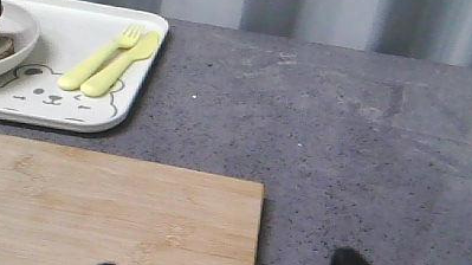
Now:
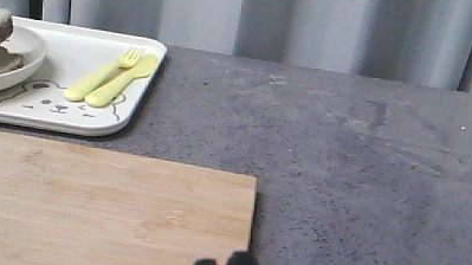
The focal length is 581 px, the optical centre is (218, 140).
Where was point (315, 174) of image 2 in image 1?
[326, 174]
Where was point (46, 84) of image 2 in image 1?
[40, 69]
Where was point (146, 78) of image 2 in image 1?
[146, 60]
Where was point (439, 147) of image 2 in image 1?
[459, 138]
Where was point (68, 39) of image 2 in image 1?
[62, 15]
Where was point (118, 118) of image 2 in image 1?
[116, 110]
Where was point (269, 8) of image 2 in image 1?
out of view
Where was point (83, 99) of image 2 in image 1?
[78, 88]
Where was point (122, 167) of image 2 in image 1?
[118, 174]
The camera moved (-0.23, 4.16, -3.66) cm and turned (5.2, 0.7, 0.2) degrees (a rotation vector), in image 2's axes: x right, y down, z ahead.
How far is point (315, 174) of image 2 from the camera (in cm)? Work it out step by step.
Match in image 1: (326, 174)
Lens distortion: small
Corrected for the turn = (326, 174) rotated by (-5.2, -0.7, -0.2) degrees = (320, 227)
Parallax in y = 227 - 174 = 53 px
Pixels from centre = 227 - 140 = 87 px
Depth = (focal length * move down - pixels from centre * move ahead) / parallax = (581 * 4.16 - 87 * (-3.66)) / 53 = (2416.96 - (-318.42)) / 53 = 2735.38 / 53 = 51.6 cm
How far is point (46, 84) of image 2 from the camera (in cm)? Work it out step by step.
Match in image 1: (40, 69)
Lens distortion: small
Corrected for the turn = (40, 69) rotated by (-5.2, -0.7, -0.2) degrees = (33, 123)
Parallax in y = 123 - 84 = 39 px
Pixels from centre = 123 - 140 = -17 px
Depth = (focal length * move down - pixels from centre * move ahead) / parallax = (581 * 4.16 - (-17) * (-3.66)) / 39 = (2416.96 - 62.22) / 39 = 2354.74 / 39 = 60.4 cm
